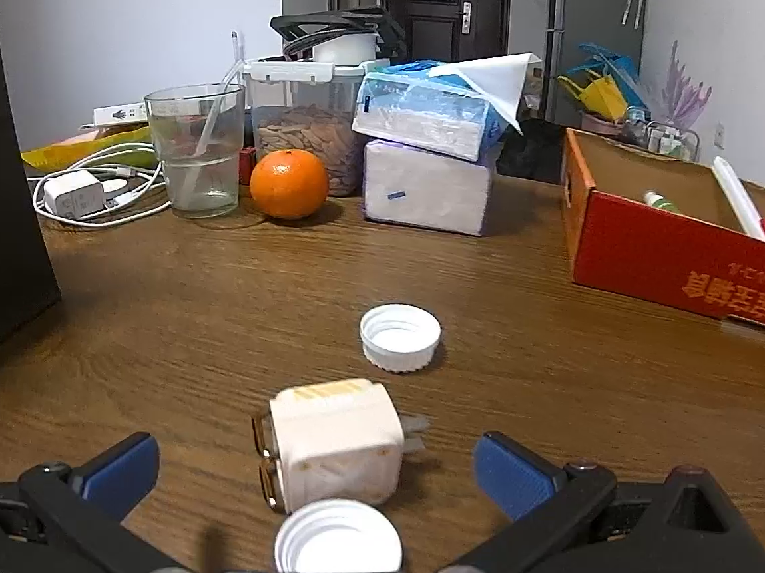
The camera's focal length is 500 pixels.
Hey, how wide's the orange at x=289, y=181? -> Close to 6.3 centimetres.
Who is nearer to the camera, the cardboard box at x=692, y=262 or the orange at x=289, y=181? -> The cardboard box.
